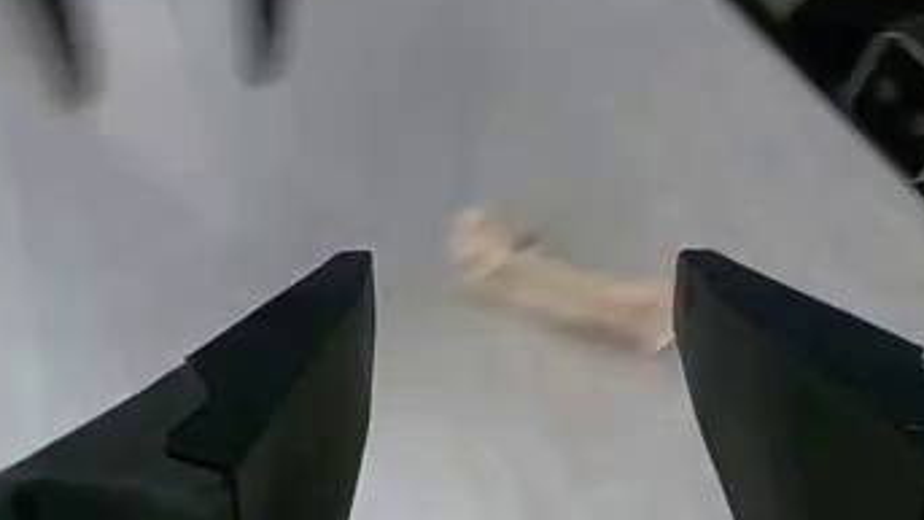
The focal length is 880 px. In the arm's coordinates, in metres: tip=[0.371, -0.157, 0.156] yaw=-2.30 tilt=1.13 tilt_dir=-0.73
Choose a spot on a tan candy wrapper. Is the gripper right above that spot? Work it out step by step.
Tan candy wrapper: at (556, 281)
Spot straight below the gripper: below the picture
Gap right in the picture ≈ 0.025 m
Gap up in the picture ≈ 0.109 m
Picture right, in the arm's axes = (cos(yaw), sin(yaw)) = (cos(-2.30), sin(-2.30)) = (-0.666, -0.746)
Picture up, in the arm's axes = (-sin(yaw), cos(yaw)) = (0.746, -0.666)
Move = gap right · picture right + gap up · picture up = 0.025 · (-0.666, -0.746) + 0.109 · (0.746, -0.666) = (0.065, -0.091) m
Target = tip + move = (0.371, -0.157) + (0.065, -0.091) = (0.436, -0.248) m
Distance to move = √(0.065² + (-0.091)²) = 0.112 m
Lined up (within 0.02 m)? 0.112 ≥ 0.02, so no
